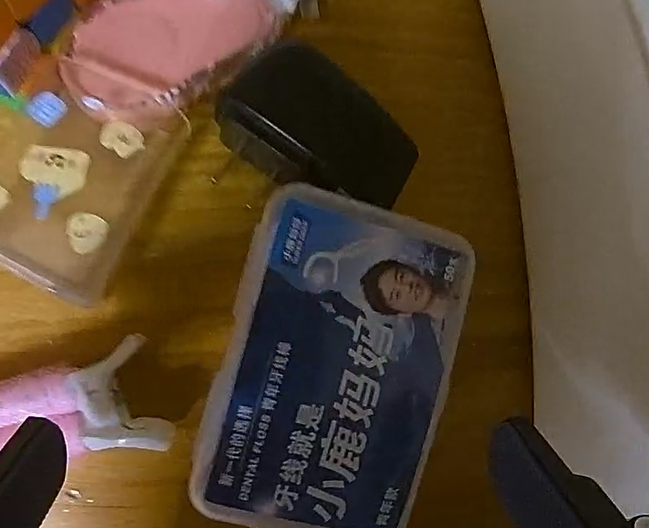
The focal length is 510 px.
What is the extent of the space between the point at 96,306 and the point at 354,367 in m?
0.08

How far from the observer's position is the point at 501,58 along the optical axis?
0.571 ft

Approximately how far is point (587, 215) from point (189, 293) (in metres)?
0.12

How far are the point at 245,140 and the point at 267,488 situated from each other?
0.322 feet

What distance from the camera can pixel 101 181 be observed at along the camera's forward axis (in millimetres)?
125

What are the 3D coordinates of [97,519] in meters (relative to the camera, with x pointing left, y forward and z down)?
(0.071, 0.138, 0.082)

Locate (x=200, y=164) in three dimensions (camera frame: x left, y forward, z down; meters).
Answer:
(0.040, 0.160, -0.032)

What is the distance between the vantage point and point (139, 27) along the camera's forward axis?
5.62 inches

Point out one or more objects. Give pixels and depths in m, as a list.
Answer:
- floss box (336,367): 0.126 m

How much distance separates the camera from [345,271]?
13.0cm

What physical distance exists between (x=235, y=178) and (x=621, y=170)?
11.6 cm

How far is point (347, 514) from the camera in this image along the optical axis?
12.2 cm

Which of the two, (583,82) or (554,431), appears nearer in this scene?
(583,82)

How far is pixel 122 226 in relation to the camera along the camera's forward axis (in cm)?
13.2

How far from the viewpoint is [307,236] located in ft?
0.42

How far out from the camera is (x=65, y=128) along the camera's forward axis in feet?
0.41

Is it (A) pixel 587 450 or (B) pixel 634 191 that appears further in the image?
(A) pixel 587 450

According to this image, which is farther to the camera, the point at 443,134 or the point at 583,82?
the point at 443,134
